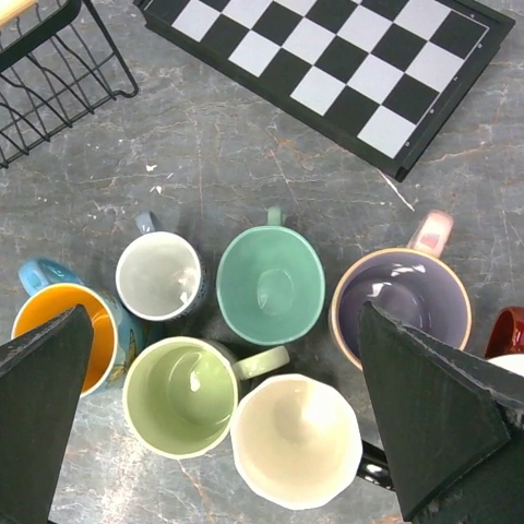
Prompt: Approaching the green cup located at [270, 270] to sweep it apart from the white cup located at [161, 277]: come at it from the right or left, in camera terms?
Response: Left

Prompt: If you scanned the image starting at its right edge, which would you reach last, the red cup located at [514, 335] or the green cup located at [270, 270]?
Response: The green cup

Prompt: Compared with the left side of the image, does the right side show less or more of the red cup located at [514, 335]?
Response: More

